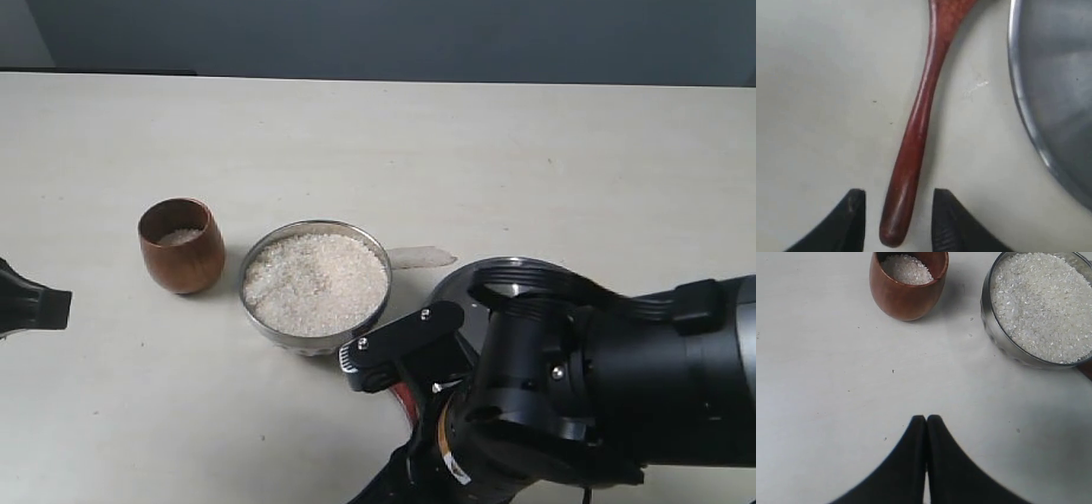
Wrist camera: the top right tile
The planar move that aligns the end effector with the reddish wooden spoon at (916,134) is 0.3 inches right and 0.8 inches up.
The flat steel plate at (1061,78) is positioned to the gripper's right.
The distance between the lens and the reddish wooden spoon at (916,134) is 5.5 inches.
